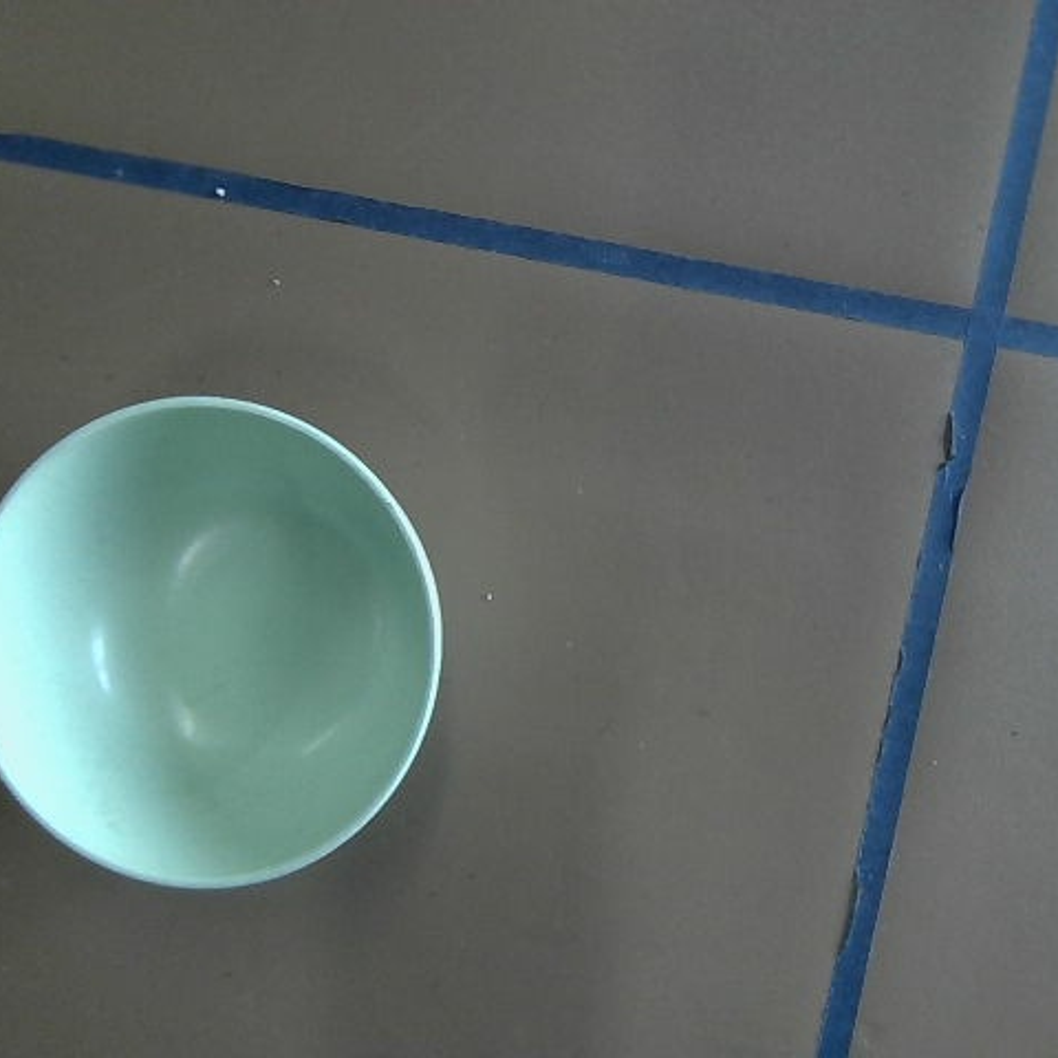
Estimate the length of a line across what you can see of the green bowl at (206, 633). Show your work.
Real size ≈ 13.4 cm
Edges: (200, 397), (200, 887)
Apparent size = 887 - 397 = 490 px
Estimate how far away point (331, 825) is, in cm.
28.4
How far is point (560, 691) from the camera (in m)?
0.329
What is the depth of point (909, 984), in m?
0.324
